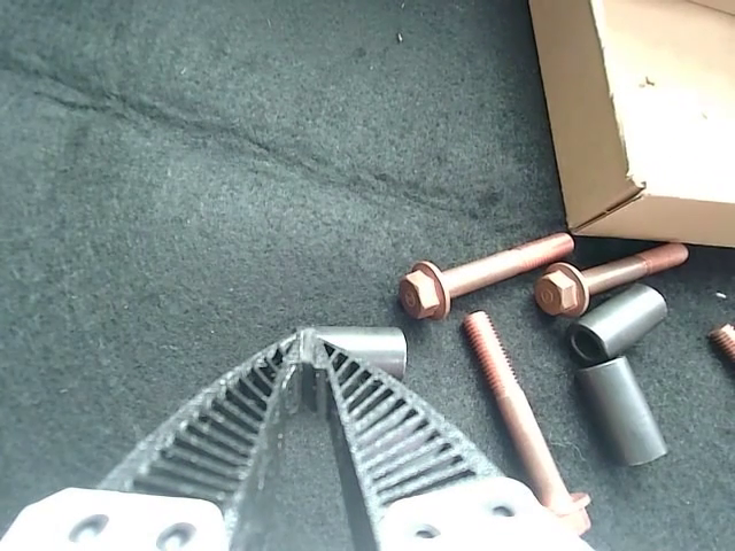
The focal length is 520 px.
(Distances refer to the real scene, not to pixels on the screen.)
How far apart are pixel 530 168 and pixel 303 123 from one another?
0.090 m

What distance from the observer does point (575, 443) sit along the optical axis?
0.172 meters

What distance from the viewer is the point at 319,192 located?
0.177 metres

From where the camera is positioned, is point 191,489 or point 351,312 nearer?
point 191,489

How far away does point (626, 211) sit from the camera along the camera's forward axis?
179 millimetres

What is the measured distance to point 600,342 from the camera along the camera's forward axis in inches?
6.73

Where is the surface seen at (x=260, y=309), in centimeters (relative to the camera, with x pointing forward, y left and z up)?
(15.7, 2.9, -1.3)

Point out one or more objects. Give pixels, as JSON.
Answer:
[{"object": "lone sleeve", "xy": [364, 349]}]

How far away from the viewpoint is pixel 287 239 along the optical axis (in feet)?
0.550

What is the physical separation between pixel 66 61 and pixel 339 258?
4.31 inches

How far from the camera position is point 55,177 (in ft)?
0.515

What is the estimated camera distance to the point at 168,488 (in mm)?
81

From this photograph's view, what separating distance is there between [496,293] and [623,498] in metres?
0.077

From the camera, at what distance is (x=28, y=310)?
14.3 centimetres

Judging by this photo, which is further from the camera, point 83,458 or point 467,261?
point 467,261

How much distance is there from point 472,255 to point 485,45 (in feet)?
0.326

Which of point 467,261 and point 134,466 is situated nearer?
point 134,466

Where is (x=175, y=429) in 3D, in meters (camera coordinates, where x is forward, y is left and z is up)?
(0.091, 0.031, -0.028)
